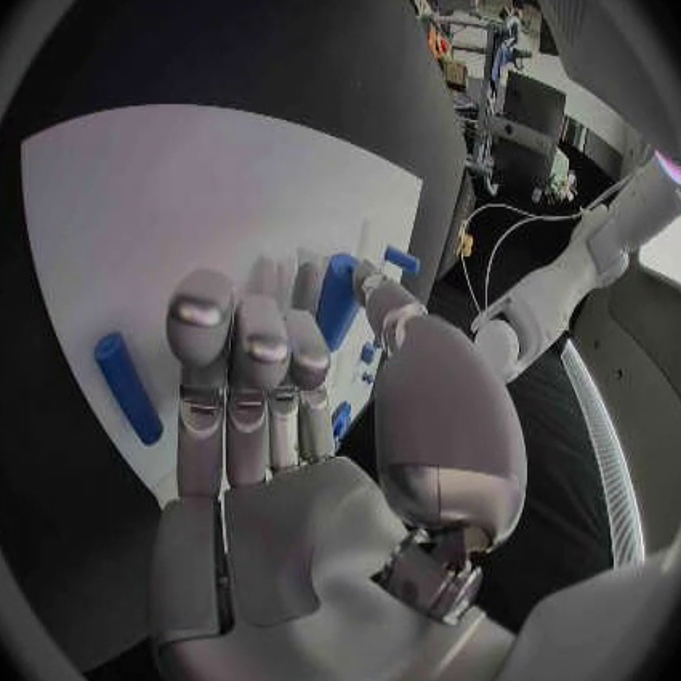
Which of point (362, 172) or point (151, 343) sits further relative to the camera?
point (362, 172)

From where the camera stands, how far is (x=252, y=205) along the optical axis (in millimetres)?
101

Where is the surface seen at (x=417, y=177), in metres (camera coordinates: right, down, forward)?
(0.110, -0.184, 0.261)

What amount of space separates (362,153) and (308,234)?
7.8 centimetres

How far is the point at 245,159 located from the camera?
0.285 feet

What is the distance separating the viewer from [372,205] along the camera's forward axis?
0.194m

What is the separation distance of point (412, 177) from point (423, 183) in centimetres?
6.0

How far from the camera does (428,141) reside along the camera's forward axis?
0.816ft

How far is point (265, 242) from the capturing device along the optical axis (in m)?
0.118

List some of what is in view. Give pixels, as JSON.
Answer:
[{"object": "blue cylinder", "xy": [338, 300]}]

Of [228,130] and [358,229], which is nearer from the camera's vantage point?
[228,130]

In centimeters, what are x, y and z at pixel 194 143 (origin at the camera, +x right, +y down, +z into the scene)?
(-6.2, -6.8, 6.5)

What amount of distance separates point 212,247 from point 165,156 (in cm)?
4.2

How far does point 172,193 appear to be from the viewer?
0.066 meters

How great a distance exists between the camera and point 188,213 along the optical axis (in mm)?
76

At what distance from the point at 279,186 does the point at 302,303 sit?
7.4cm

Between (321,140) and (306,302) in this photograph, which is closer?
(321,140)

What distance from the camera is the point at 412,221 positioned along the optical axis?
0.301 metres
